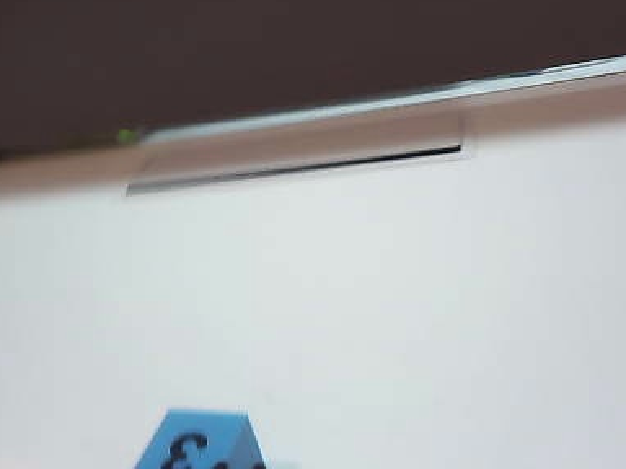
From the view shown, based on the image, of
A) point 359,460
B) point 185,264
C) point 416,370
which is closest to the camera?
point 359,460

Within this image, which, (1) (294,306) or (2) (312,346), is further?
(1) (294,306)

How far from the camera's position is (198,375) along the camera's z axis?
1.724ft

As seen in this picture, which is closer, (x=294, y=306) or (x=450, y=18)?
(x=294, y=306)

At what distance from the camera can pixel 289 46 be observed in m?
0.811

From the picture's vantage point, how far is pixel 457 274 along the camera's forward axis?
555 mm

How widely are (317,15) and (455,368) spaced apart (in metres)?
0.453

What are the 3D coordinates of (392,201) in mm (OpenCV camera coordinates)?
(72, -30, 669)

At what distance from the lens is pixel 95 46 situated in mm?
850

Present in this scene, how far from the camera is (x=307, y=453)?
442mm

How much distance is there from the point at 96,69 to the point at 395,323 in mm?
532

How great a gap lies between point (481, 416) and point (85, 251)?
0.436 m

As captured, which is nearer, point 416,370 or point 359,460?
point 359,460

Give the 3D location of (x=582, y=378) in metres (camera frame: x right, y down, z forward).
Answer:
(0.159, 0.085, 0.443)

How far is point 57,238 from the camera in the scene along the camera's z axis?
2.487ft

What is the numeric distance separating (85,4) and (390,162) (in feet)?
1.273

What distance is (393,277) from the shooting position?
57.0 centimetres

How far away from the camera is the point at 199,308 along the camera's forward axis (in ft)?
1.950

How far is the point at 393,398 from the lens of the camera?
1.526ft

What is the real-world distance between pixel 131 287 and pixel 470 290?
292 millimetres

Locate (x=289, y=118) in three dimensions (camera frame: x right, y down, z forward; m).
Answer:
(-0.029, -0.142, 0.895)

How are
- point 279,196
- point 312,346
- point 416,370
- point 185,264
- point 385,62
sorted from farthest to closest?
1. point 385,62
2. point 279,196
3. point 185,264
4. point 312,346
5. point 416,370

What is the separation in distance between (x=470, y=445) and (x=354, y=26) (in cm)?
50.0
